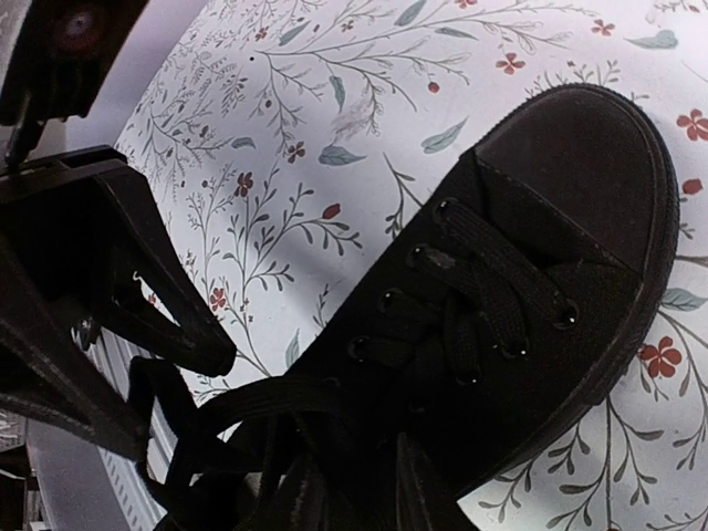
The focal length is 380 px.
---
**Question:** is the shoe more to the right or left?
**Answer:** right

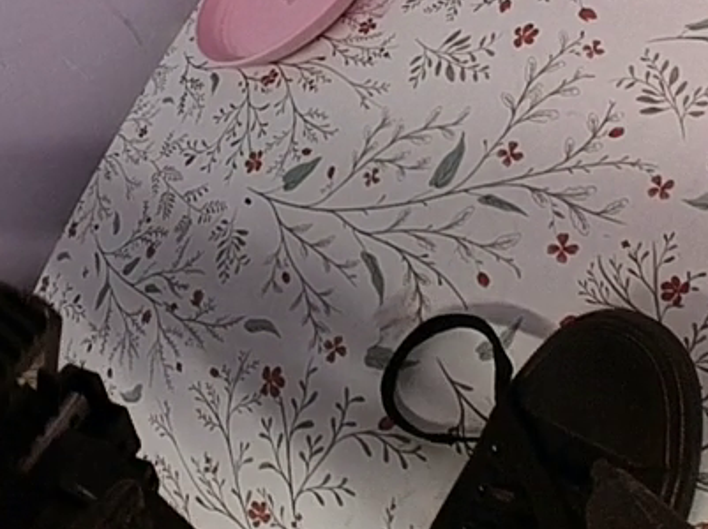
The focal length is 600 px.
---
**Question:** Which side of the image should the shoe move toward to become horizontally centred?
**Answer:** left

